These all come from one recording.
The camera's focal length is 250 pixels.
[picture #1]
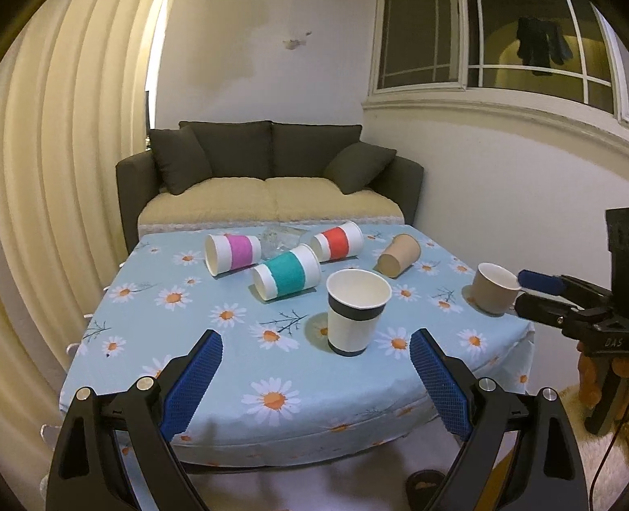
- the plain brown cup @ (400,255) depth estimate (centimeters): 45
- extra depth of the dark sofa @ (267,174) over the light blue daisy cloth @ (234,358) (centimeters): 109
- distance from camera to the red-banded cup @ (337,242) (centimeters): 48
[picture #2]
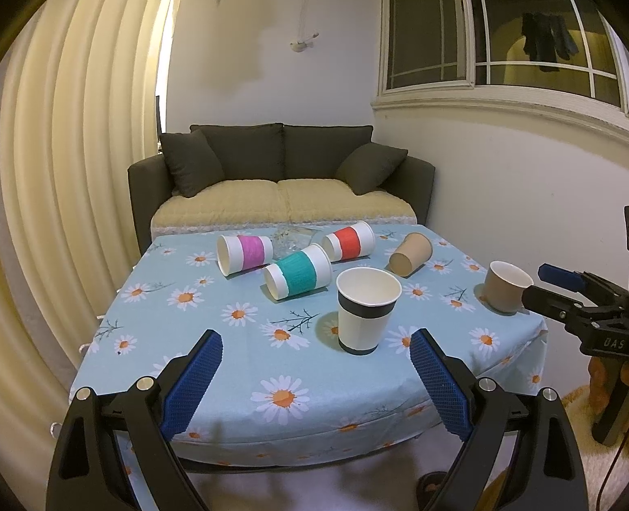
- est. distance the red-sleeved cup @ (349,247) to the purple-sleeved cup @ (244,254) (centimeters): 20
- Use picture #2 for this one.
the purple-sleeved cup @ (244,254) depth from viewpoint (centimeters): 42
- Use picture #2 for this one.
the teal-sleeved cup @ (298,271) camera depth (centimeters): 36
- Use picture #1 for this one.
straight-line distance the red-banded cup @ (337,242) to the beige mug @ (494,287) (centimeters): 31
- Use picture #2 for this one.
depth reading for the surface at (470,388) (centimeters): 7
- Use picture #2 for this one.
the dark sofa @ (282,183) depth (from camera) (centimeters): 125
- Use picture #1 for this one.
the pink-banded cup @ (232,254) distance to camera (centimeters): 41
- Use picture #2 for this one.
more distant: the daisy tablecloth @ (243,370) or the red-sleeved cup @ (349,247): red-sleeved cup
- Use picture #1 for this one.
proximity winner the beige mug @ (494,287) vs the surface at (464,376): surface at (464,376)
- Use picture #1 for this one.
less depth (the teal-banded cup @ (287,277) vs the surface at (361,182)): teal-banded cup @ (287,277)
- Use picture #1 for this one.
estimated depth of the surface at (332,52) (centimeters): 122
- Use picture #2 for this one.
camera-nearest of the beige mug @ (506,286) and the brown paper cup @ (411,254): beige mug
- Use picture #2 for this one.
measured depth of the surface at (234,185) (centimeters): 111
